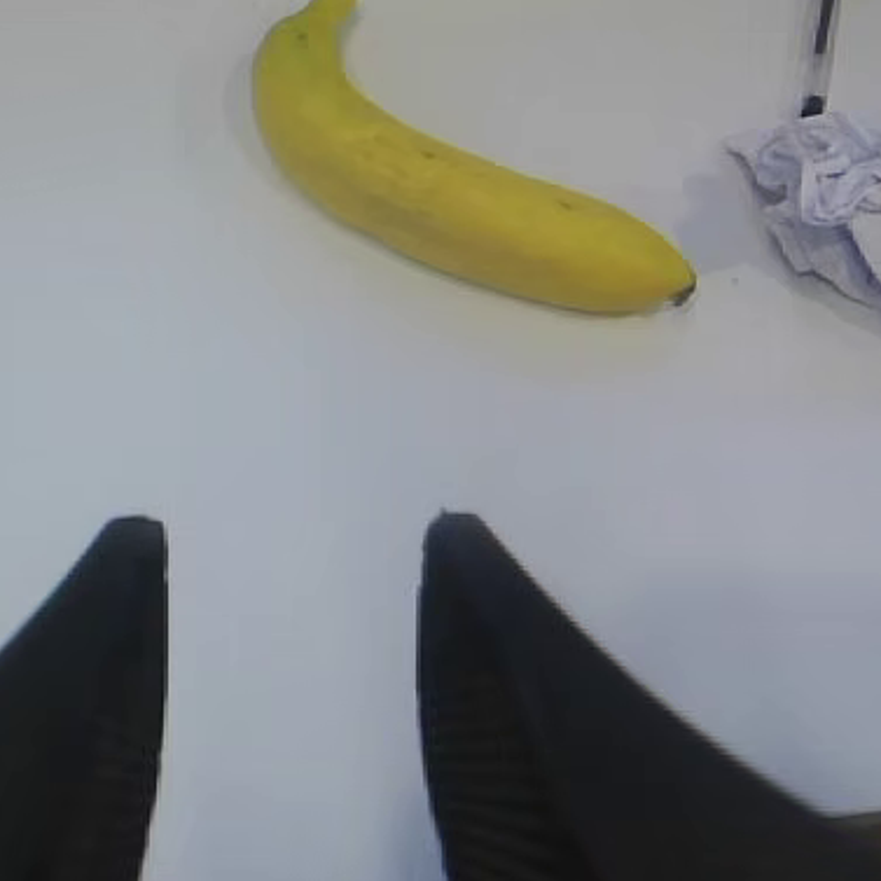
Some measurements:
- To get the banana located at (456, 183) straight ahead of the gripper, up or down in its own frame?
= Down
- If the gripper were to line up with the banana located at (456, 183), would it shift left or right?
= right
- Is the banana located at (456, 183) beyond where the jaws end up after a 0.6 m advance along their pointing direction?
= No
